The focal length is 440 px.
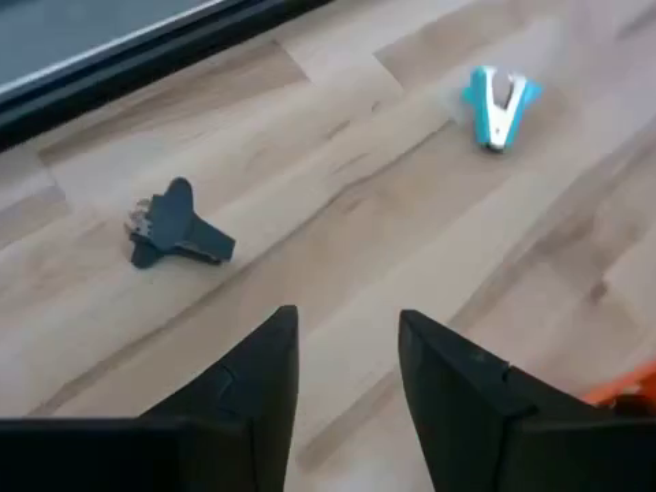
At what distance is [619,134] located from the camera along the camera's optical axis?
345mm

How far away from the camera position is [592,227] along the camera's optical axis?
309 mm

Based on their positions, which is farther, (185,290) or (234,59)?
(234,59)

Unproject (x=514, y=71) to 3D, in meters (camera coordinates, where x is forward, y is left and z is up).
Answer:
(0.343, -0.142, 0.133)

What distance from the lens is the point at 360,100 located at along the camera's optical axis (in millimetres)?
302

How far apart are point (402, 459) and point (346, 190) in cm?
15.6

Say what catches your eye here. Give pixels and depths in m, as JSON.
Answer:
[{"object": "dark staple remover", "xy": [176, 233], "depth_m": 0.203}]

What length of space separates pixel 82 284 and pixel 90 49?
5.61 inches

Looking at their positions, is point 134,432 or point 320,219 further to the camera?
point 320,219

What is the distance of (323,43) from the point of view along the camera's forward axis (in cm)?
31.1

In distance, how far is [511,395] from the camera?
65 mm

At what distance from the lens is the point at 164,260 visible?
238 millimetres

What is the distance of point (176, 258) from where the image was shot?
0.240 metres

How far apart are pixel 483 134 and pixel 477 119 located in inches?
0.48

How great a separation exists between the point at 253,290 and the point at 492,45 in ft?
0.874

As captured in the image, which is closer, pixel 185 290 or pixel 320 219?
pixel 185 290

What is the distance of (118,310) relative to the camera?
22.4cm

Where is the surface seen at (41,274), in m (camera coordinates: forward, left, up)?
(0.222, 0.148, -0.015)
